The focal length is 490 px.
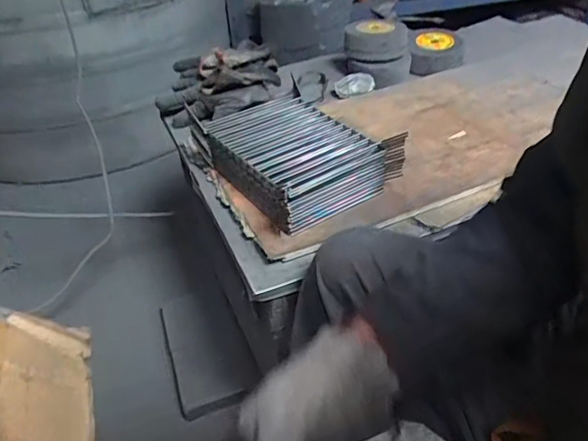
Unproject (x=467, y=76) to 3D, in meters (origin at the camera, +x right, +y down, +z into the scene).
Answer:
(0.397, -0.329, 1.101)

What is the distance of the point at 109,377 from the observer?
1.13 metres

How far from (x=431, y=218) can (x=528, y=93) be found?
507 mm

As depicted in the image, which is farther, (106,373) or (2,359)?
(106,373)

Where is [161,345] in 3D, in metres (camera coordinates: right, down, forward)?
(-0.319, 0.302, 1.185)

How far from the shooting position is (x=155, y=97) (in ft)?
5.26

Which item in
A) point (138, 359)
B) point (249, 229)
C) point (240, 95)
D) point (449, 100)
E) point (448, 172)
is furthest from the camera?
point (138, 359)

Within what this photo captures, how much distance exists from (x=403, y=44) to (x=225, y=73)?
44.4cm

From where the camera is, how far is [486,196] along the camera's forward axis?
766 millimetres

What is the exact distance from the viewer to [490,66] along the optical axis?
1127mm

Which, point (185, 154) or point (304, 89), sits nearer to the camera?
point (185, 154)

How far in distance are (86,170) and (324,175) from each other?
1165mm

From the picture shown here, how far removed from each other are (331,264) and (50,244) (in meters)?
1.08

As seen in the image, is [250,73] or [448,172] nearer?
[448,172]

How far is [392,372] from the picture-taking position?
361mm

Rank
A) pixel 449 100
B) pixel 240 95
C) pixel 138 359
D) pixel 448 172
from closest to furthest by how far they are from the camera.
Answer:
pixel 448 172 < pixel 240 95 < pixel 449 100 < pixel 138 359

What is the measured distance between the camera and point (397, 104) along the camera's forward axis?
1033 millimetres

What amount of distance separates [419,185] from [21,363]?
64.1 centimetres

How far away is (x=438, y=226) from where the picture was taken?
71.7cm

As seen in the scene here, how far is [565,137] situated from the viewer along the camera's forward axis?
376 mm

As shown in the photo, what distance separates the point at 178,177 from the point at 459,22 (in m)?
1.61

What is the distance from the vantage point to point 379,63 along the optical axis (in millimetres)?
1079

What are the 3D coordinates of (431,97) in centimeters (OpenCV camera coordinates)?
(29.4, -26.3, 103.1)
